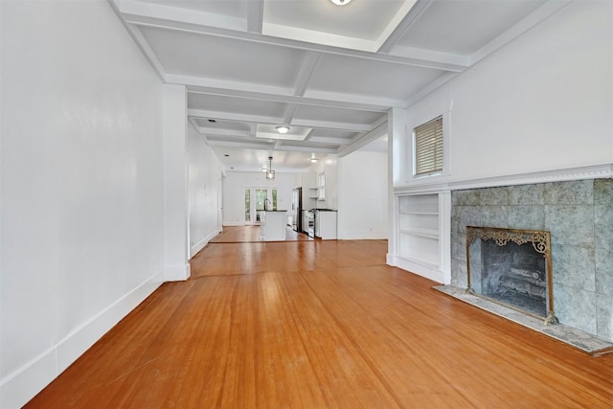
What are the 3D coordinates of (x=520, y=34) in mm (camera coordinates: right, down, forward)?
(2106, -1677, 2396)

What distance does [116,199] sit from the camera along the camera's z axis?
2.17m

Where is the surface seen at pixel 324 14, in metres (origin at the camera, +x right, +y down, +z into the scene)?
(0.17, -1.79, 2.30)

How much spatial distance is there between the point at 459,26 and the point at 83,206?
367 cm

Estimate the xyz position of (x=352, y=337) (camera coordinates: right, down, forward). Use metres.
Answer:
(0.37, 1.05, 1.93)

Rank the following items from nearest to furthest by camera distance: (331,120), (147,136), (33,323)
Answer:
(33,323) < (147,136) < (331,120)

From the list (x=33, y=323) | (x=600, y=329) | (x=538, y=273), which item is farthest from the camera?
(x=538, y=273)

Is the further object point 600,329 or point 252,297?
point 252,297

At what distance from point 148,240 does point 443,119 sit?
13.5 ft

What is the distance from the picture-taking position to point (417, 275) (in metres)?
3.73

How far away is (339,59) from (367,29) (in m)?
0.52

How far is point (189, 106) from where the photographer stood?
436 cm

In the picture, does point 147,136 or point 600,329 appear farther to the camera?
point 147,136

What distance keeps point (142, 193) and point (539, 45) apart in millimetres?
4250

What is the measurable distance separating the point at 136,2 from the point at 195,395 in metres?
3.10

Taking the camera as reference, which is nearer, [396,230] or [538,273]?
[538,273]

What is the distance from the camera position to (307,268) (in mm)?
4113

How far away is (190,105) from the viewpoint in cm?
432

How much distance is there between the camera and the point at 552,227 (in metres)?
2.14

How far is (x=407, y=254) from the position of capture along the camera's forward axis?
13.7 ft

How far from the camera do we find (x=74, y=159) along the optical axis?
1.65 meters

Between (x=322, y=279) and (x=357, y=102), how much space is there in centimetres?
282

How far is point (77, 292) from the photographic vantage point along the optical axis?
1.66 m
